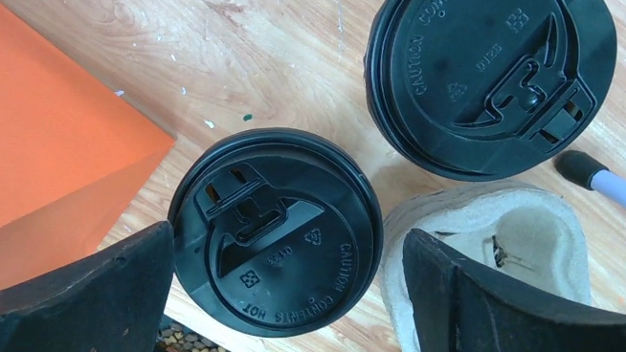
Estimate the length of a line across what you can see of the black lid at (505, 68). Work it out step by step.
Actual span ≈ 8.5 cm
Endpoints: (366, 68), (614, 68)
Span in pixels = 614 − 366 = 248 px
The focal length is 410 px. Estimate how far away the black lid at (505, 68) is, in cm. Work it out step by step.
Depth = focal length × actual span ÷ span in pixels = 410 × 8.5 ÷ 248 = 14.1 cm
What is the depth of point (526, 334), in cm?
6.5
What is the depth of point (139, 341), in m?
0.117
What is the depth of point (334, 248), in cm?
15.8
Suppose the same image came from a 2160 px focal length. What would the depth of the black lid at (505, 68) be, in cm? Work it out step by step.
Depth = focal length × actual span ÷ span in pixels = 2160 × 8.5 ÷ 248 = 74.0 cm
